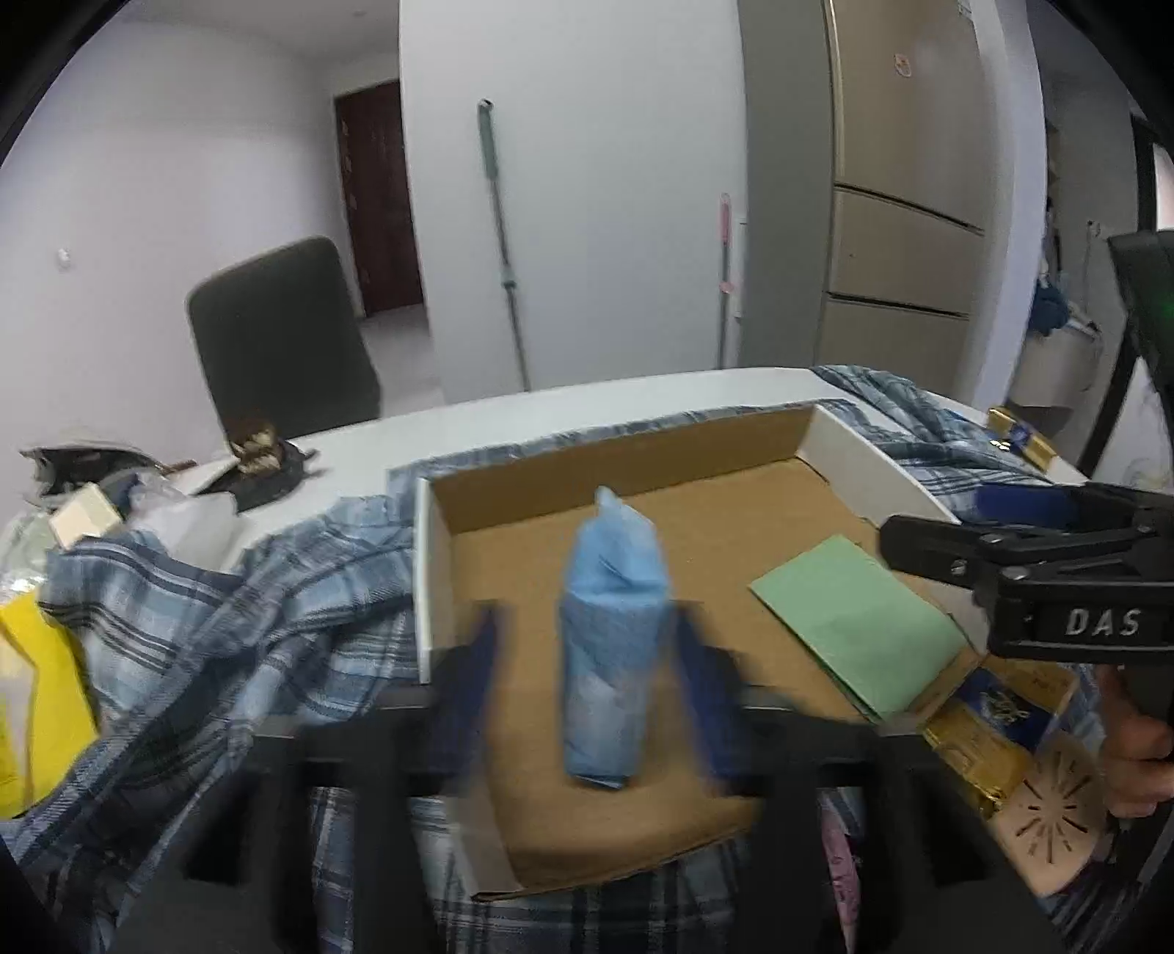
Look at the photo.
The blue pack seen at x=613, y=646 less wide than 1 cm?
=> no
